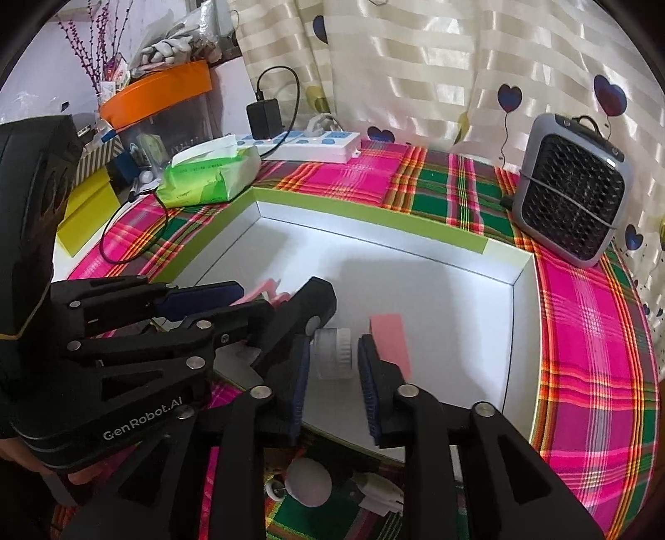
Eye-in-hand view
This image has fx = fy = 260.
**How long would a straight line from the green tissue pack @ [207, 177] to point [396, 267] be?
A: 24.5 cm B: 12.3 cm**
A

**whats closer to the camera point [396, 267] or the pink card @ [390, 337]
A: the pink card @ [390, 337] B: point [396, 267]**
A

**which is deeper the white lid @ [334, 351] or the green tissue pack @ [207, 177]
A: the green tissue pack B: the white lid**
A

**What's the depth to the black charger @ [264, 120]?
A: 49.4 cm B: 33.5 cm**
B

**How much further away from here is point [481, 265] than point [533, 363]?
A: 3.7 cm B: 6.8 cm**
B

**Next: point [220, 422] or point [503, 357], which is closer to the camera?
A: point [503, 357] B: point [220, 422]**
B

